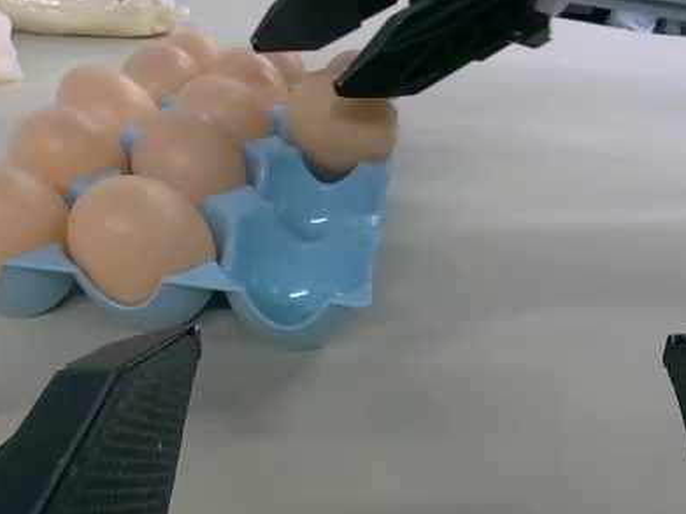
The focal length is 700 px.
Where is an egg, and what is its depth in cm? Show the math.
Position in the image: (137, 235)
Opposite edges: (82, 267), (188, 201)
Size in the image = √((188 − 82)² + (267 − 201)²) = 125 px
True size ≈ 3.6 cm
Distance = focal length × true size / size in the image = 700 × 3.6 / 125 = 20.2 cm
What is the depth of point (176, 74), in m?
0.320
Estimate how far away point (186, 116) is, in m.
0.245
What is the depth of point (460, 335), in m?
0.246
